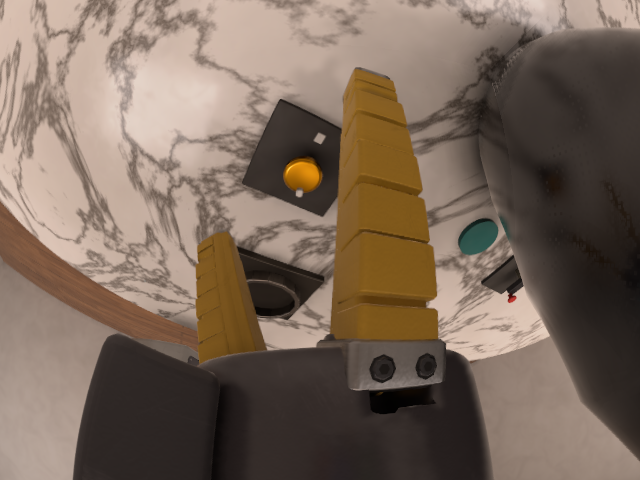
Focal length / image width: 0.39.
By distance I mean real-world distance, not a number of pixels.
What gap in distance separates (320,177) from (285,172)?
0.032 m

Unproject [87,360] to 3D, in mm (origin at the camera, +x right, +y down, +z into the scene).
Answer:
(-3121, 1618, 2005)

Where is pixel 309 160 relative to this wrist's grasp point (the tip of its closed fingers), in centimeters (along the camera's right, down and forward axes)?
(-1.1, -5.3, 7.0)

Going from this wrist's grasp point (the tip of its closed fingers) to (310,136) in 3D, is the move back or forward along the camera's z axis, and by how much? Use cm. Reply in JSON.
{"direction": "forward", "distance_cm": 7.8}

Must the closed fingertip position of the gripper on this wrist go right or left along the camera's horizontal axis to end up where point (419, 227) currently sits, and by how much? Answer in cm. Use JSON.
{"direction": "right", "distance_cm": 2.0}

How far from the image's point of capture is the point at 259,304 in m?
0.407

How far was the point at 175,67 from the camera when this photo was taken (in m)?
0.165

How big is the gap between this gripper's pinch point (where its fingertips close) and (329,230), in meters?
0.170

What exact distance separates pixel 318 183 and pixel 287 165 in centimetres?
3.3

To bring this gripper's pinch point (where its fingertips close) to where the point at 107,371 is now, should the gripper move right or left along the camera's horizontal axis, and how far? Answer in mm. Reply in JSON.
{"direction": "left", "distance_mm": 32}

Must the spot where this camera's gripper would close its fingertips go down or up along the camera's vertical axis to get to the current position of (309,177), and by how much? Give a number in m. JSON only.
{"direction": "up", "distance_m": 0.040}

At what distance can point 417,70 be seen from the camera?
177 mm

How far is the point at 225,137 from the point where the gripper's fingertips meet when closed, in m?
0.152

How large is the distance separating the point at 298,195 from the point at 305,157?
0.036m

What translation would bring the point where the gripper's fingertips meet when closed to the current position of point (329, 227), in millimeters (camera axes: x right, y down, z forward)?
(10, 1, 166)

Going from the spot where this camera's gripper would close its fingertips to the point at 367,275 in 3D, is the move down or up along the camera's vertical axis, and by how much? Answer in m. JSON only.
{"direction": "down", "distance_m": 0.023}

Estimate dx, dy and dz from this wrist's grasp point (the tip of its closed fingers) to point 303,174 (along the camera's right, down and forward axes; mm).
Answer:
(-17, -42, 77)

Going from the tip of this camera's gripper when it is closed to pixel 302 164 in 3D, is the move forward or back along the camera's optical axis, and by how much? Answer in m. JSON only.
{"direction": "forward", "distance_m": 0.070}

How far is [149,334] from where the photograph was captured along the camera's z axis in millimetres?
2476

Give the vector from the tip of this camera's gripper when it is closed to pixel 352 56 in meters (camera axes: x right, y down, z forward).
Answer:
(0.026, -0.140, 0.032)
